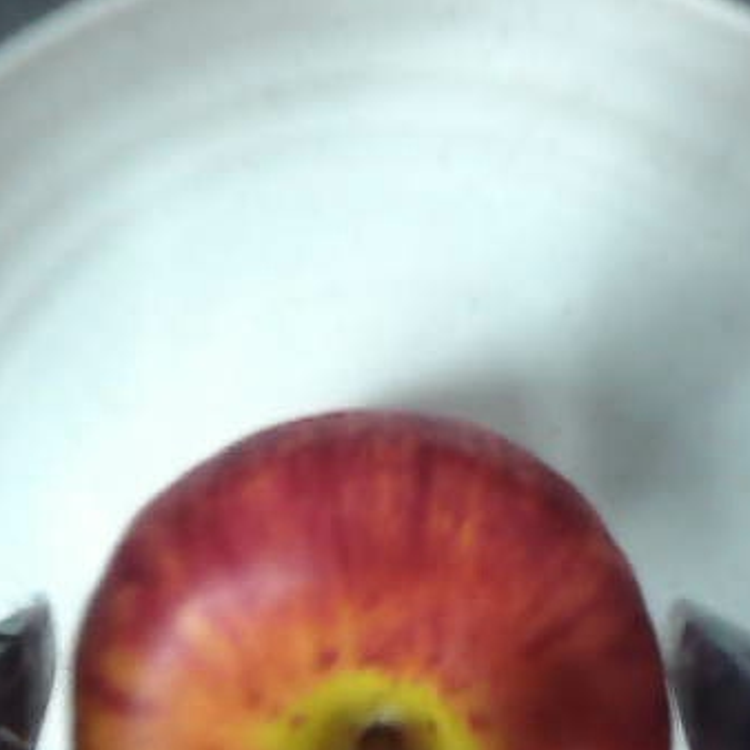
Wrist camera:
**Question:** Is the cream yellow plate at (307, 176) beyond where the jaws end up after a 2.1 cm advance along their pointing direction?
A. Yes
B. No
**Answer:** A

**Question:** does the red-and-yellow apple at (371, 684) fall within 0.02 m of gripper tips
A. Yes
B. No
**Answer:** B

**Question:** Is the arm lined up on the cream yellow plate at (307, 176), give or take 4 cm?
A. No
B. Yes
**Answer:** A

